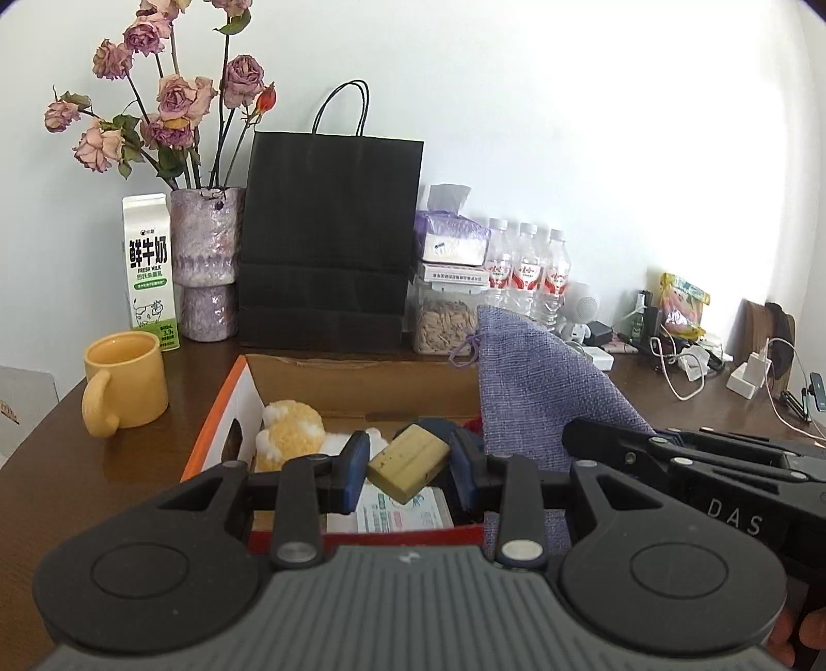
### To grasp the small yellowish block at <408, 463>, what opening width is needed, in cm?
Roughly 2.1 centimetres

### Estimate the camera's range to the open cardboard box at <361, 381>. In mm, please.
Roughly 404 millimetres

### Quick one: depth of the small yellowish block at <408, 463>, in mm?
Roughly 134 millimetres

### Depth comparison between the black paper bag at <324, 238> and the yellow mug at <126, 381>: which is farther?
The black paper bag

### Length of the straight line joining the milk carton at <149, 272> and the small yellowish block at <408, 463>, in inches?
Roughly 19.9 inches

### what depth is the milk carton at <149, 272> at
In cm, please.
Roughly 45.0 centimetres

